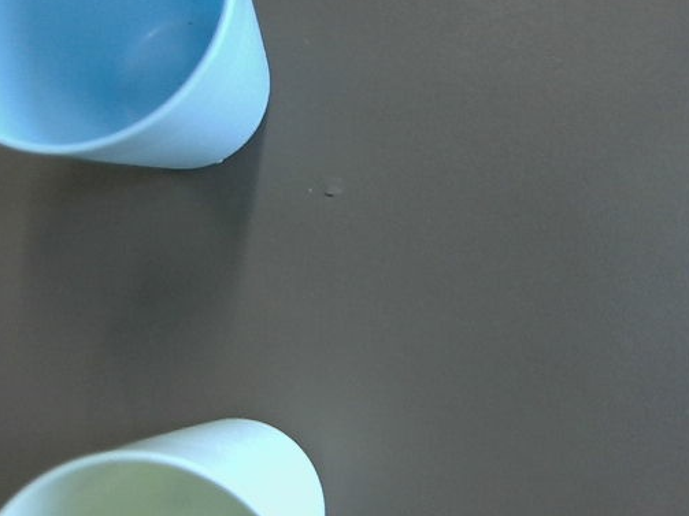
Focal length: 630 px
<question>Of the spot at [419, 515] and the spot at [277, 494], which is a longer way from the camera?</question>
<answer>Looking at the spot at [419, 515] and the spot at [277, 494], the one further back is the spot at [419, 515].</answer>
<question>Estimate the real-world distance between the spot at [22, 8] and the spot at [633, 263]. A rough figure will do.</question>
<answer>In the real scene, the spot at [22, 8] and the spot at [633, 263] are separated by 195 millimeters, point to point.</answer>
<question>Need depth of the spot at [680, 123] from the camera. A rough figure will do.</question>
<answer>The estimated depth of the spot at [680, 123] from the camera is 203 millimeters.</answer>
